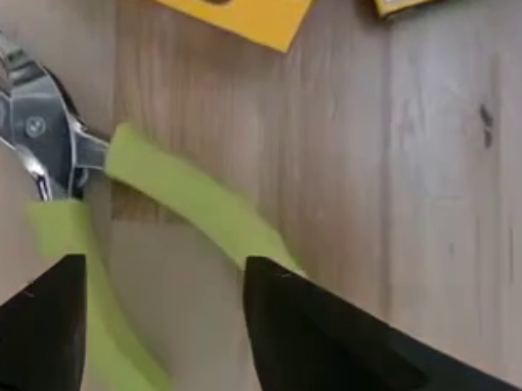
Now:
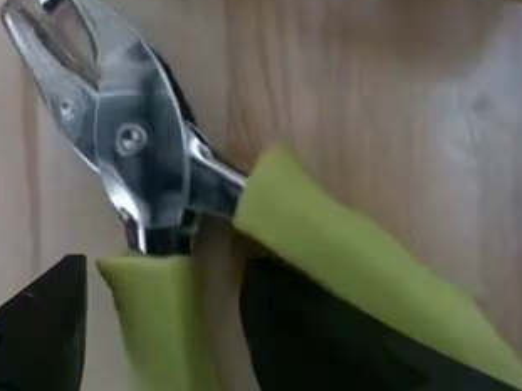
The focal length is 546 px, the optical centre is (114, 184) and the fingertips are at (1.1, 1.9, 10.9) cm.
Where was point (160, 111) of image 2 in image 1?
[53, 108]
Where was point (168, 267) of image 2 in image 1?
[67, 208]
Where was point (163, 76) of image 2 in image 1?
[54, 86]
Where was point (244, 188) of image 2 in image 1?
[108, 150]
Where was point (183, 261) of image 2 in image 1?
[77, 203]
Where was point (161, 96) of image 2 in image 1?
[54, 98]
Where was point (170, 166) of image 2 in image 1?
[62, 142]
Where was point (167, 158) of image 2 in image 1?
[60, 137]
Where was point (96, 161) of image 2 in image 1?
[13, 143]
